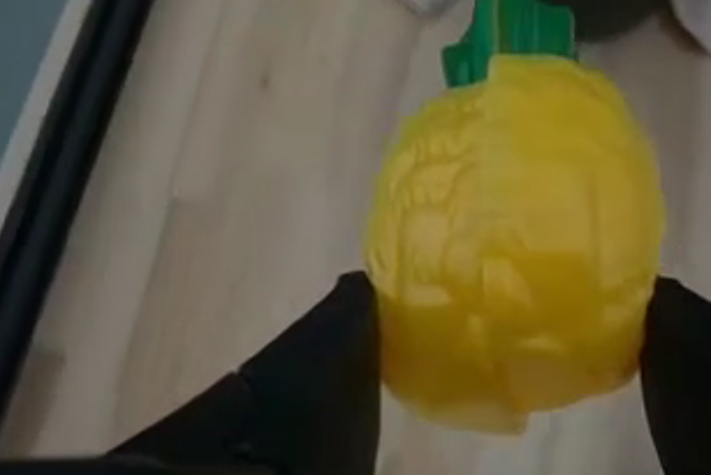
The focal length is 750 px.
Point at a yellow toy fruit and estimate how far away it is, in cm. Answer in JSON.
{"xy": [517, 216], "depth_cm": 9.3}
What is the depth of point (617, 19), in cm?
35.3
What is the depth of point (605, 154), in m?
0.10
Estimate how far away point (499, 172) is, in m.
0.10
